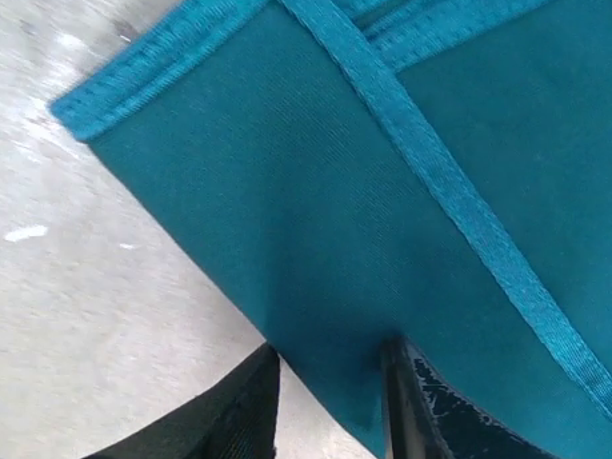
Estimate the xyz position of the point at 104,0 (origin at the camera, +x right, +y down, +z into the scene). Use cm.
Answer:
(-3.9, -4.4, 11.7)

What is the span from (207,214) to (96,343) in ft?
0.16

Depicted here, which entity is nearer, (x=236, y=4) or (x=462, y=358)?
(x=236, y=4)

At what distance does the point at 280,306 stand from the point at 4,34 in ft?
0.27

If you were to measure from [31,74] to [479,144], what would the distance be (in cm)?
9.5

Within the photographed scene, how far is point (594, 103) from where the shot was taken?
120 millimetres

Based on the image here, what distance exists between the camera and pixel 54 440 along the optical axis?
16.7 cm

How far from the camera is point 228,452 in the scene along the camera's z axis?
0.284 feet

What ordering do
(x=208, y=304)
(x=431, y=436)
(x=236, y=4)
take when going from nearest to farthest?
(x=431, y=436) < (x=236, y=4) < (x=208, y=304)

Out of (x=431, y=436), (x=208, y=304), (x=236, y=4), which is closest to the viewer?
(x=431, y=436)

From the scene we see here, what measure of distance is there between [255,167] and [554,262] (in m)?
0.08

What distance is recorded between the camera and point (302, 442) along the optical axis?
0.17 metres

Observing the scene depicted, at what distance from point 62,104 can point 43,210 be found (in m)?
0.03

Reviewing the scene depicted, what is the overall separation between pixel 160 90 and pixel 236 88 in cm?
1.6

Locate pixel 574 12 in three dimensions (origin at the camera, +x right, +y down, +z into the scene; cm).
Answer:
(5.5, -4.4, 11.3)

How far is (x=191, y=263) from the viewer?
0.14 metres

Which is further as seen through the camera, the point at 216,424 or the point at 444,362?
the point at 444,362

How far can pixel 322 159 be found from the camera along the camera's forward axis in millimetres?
129

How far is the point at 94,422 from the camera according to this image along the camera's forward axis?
16.4 centimetres

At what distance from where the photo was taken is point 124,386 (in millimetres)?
158

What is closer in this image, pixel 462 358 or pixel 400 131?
pixel 400 131

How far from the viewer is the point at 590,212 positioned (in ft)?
0.43

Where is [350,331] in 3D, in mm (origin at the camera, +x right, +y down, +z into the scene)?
(12, 26, 147)
